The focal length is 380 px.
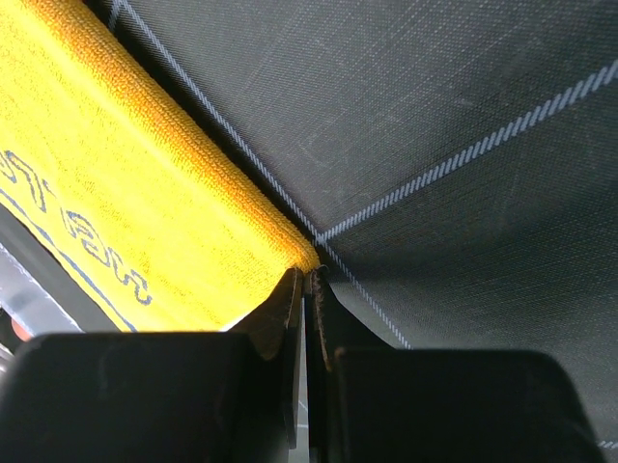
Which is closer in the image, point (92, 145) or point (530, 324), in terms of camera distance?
point (530, 324)

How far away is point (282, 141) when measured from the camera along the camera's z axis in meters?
0.125

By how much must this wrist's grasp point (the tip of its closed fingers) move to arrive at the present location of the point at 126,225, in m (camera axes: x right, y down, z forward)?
(-0.098, -0.021, 0.057)

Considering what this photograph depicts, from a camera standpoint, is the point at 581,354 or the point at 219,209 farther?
the point at 219,209

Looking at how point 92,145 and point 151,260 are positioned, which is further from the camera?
point 151,260

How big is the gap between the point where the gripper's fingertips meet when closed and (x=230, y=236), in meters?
0.035

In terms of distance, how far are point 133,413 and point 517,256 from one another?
10.1 centimetres

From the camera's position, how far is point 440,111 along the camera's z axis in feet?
0.302

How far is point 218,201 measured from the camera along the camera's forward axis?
5.74 inches

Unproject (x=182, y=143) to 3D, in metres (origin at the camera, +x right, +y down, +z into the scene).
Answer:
(-0.048, -0.033, 0.141)

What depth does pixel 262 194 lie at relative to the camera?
143 millimetres

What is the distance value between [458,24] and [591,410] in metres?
0.121

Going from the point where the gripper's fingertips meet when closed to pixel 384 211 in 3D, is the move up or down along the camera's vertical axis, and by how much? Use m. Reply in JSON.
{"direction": "up", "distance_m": 0.024}

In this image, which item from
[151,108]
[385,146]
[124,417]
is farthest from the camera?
[151,108]

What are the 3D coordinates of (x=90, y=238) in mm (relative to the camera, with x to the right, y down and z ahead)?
(-143, 5, 244)

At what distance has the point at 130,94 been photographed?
140 millimetres

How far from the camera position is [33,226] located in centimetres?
30.3

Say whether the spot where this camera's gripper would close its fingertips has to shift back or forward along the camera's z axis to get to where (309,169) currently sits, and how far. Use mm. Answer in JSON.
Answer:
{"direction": "back", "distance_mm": 24}

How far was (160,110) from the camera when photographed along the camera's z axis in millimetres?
139

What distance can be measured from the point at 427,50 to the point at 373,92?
0.67 inches

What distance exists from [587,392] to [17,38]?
24.9 centimetres

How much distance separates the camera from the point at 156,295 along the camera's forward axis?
236mm

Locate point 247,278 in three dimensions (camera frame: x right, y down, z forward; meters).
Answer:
(-0.028, 0.021, 0.169)

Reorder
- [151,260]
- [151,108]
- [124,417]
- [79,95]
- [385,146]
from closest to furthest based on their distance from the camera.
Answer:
[124,417]
[385,146]
[151,108]
[79,95]
[151,260]

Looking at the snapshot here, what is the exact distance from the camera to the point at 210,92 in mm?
130

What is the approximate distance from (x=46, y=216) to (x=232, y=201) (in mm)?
204
